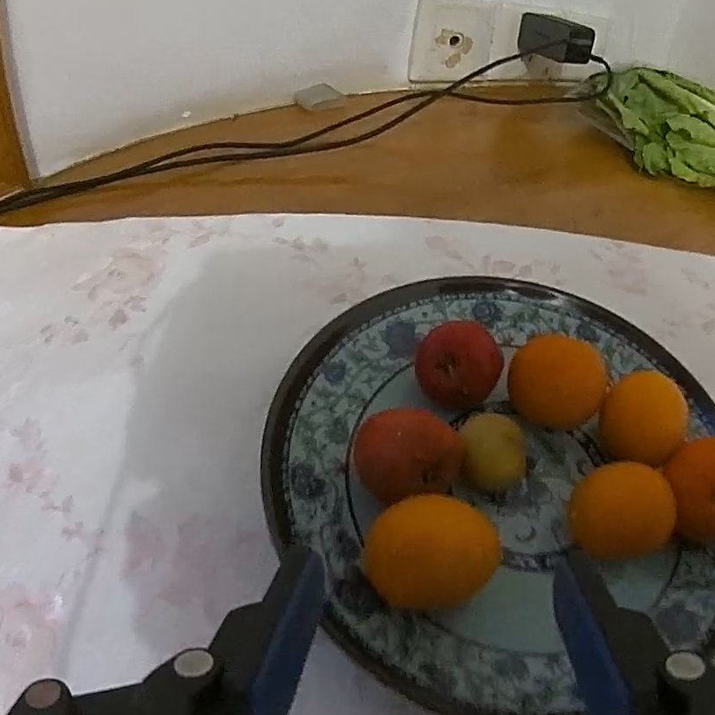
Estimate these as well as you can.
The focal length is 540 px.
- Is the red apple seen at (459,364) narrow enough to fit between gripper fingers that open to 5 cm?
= yes
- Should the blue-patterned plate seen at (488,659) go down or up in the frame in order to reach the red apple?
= up
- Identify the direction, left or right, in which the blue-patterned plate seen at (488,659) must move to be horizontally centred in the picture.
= left
